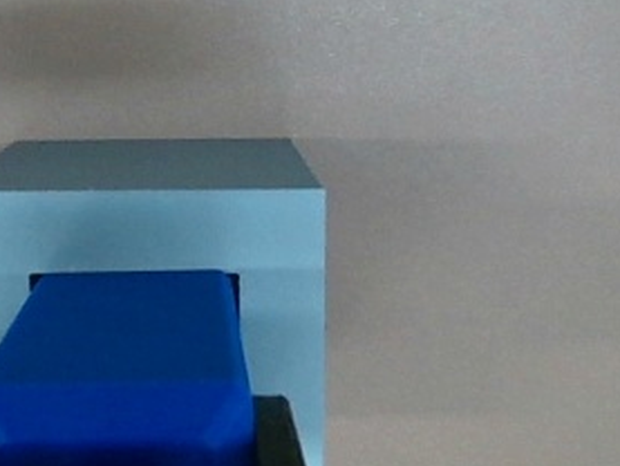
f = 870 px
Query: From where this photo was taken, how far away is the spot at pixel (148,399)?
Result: 14.5 centimeters
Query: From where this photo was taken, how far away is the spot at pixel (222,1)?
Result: 26.9 centimeters
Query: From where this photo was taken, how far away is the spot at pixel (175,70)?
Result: 27.3 centimeters
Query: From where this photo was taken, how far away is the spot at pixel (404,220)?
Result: 29.5 centimeters
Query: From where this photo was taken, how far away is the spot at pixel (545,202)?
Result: 29.9 centimeters
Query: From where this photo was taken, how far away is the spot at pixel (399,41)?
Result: 28.0 centimeters
